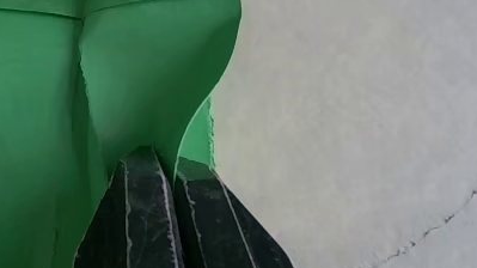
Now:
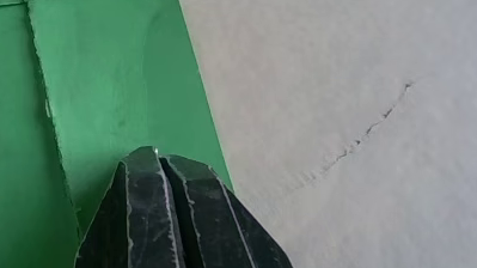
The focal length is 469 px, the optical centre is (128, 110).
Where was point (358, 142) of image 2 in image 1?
[412, 244]
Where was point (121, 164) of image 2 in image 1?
on the gripper
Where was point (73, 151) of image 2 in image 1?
hidden
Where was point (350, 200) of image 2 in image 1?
out of view
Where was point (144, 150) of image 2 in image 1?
on the gripper
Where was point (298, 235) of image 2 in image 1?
out of view
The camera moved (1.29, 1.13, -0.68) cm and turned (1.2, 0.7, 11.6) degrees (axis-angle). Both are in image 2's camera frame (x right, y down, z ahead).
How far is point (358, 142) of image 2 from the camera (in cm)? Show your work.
Same point in image 1: (412, 244)
Lens distortion: small
Corrected for the turn = (412, 244) rotated by (-1.2, -0.7, -11.6) degrees = (428, 194)
Parallax in x = 428 - 358 = 70 px
Pixels from centre = 428 - 128 = 300 px
Depth = (focal length × move right - pixels from centre × move ahead) / parallax = (469 × 1.29 - 300 × (-0.68)) / 70 = (605.01 - (-204)) / 70 = 809.01 / 70 = 11.6 cm
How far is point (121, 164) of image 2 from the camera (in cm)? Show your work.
Same point in image 1: it moves with the camera, so can't triangulate
Estimated depth ≈ 8.7 cm
